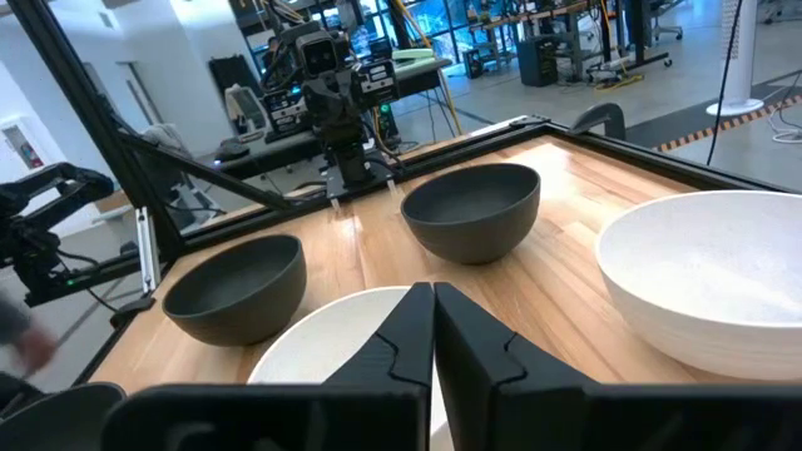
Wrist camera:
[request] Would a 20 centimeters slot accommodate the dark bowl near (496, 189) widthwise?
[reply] Yes.
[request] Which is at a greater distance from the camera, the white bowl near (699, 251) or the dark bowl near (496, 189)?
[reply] The dark bowl.
